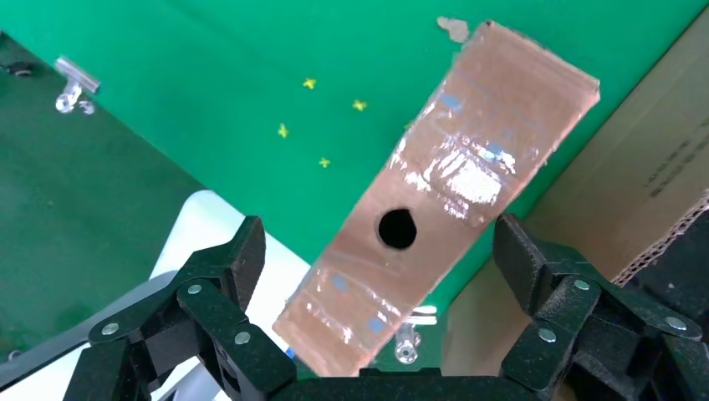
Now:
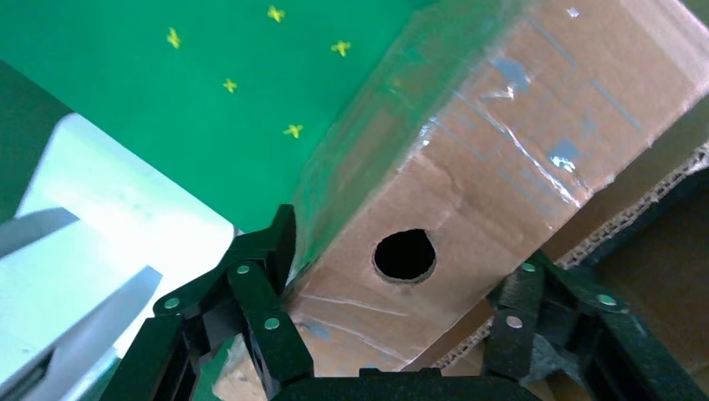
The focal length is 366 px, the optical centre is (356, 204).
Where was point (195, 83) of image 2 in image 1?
[296, 161]
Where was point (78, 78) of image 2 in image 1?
[211, 162]
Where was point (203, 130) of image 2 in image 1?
[300, 197]
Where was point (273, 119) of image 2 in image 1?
[357, 186]
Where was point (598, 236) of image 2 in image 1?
[629, 269]
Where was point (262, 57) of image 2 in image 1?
[348, 138]
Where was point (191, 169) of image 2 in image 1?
[289, 228]
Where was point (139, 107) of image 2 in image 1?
[253, 181]
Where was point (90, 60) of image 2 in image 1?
[221, 148]
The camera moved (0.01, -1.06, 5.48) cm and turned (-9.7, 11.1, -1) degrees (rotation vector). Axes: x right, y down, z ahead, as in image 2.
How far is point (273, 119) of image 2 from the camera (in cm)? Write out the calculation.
In image 1: (357, 186)
Lens distortion: small
With the camera's turn undone = (357, 186) rotated by (9.7, -11.1, 1) degrees = (285, 121)
Disparity in x = 285 - 273 = 12 px
Pixels from centre = 285 - 356 = -71 px
Depth = (focal length * move right - pixels from centre * move ahead) / disparity = (366 * 0.01 - (-71) * 5.48) / 12 = (3.66 - (-389.08)) / 12 = 392.74 / 12 = 32.7 cm
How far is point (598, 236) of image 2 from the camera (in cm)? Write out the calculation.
In image 1: (629, 269)
Lens distortion: small
With the camera's turn undone = (629, 269) rotated by (9.7, -11.1, 1) degrees = (528, 206)
Disparity in x = 528 - 598 = -70 px
Pixels from centre = 528 - 356 = 172 px
Depth = (focal length * move right - pixels from centre * move ahead) / disparity = (366 * 0.01 - 172 * 5.48) / (-70) = (3.66 - 942.56) / (-70) = -938.9 / (-70) = 13.4 cm
